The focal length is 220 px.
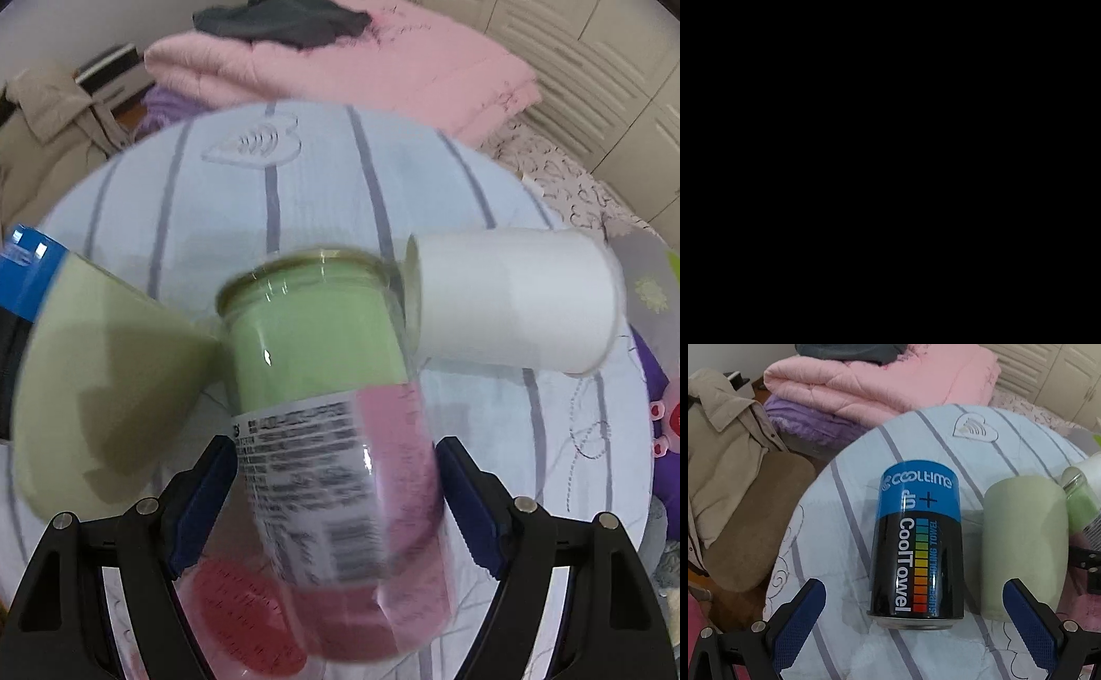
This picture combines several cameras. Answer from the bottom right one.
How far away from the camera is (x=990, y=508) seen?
15.5 centimetres

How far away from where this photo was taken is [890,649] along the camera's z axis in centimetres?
13.9

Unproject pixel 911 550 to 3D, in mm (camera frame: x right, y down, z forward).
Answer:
(9, 22, 120)

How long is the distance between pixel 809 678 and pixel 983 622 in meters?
0.151

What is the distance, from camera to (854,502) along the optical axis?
20.0cm

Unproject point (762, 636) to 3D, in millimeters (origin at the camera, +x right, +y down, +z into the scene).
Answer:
(-51, 45, 60)

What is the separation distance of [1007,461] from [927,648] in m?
0.222

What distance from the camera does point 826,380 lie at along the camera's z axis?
65.7 cm

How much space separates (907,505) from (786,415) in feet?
3.150

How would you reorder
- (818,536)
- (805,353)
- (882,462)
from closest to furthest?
(818,536) → (882,462) → (805,353)

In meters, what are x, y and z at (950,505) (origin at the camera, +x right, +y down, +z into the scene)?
(0.037, -0.004, 0.139)

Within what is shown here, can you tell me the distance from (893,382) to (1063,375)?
151.7 centimetres

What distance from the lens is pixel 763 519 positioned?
0.496 metres

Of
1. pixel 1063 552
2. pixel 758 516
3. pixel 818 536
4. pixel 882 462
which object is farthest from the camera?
pixel 758 516

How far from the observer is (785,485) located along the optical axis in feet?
1.785

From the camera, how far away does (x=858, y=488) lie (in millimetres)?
208

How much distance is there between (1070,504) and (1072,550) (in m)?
0.044

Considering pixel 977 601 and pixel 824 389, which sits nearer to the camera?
pixel 977 601

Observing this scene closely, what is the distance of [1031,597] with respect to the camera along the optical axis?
0.258ft

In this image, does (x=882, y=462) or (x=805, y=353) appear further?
(x=805, y=353)

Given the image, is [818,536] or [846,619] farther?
[818,536]

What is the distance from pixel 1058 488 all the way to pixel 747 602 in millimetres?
901

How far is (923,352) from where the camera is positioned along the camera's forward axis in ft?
2.446
